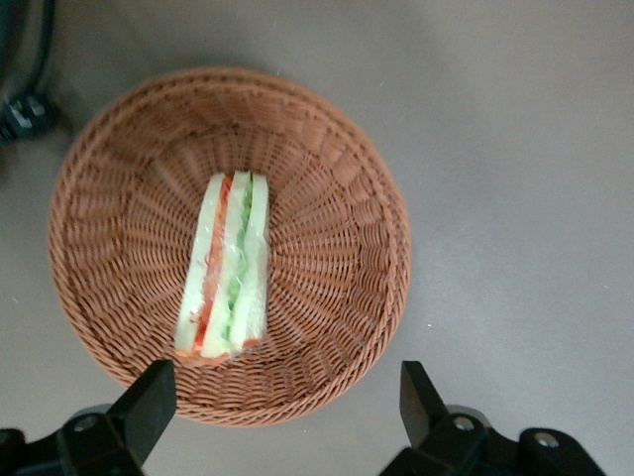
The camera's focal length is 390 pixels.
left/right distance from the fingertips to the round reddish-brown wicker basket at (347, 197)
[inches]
right: 1.5
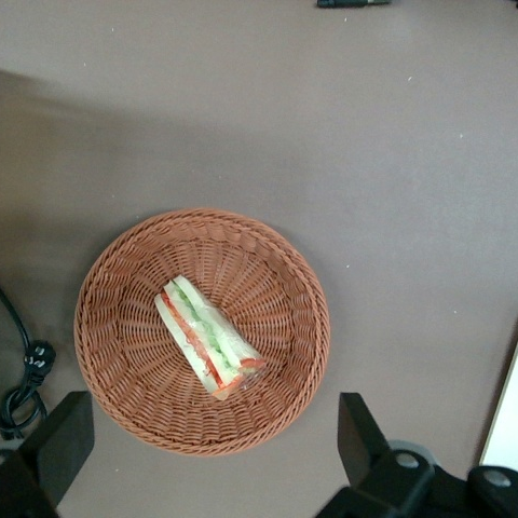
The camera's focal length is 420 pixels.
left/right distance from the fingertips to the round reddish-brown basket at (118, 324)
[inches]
left: 5.9
